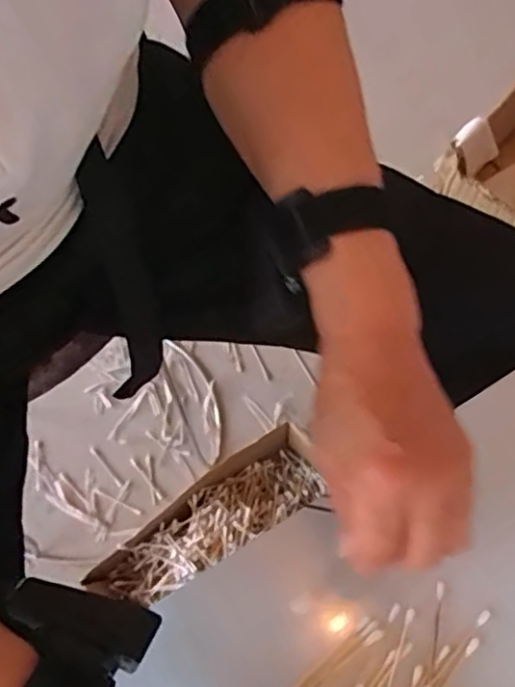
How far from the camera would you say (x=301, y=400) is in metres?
0.90

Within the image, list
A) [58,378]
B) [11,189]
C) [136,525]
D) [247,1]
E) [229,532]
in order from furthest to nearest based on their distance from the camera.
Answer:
[136,525] → [229,532] → [58,378] → [247,1] → [11,189]

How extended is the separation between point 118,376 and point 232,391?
161 millimetres

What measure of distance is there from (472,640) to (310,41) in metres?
0.33

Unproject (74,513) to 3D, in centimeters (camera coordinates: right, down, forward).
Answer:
(-23.5, 22.3, 84.4)

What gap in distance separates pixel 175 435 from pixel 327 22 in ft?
2.12

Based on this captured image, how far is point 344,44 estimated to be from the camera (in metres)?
0.33

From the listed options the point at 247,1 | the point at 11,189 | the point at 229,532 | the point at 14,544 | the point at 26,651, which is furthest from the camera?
the point at 229,532

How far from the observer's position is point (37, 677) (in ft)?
0.89

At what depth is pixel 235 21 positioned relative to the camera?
0.32 metres

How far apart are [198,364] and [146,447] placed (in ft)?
0.46

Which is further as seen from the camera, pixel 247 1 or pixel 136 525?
pixel 136 525

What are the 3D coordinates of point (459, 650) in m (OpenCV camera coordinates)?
(0.115, 0.176, 0.343)

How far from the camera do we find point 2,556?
16.43 inches

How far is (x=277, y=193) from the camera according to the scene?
1.106 feet

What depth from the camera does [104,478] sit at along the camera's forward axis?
34.21 inches

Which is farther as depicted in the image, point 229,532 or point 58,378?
point 229,532

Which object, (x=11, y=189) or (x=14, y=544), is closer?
(x=11, y=189)

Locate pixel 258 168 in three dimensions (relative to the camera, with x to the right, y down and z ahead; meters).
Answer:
(0.002, -0.086, 0.341)

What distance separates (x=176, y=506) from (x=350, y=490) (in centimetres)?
54.2

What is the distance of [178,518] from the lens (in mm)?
795

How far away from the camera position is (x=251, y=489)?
82.6 centimetres

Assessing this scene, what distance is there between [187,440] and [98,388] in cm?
14.7
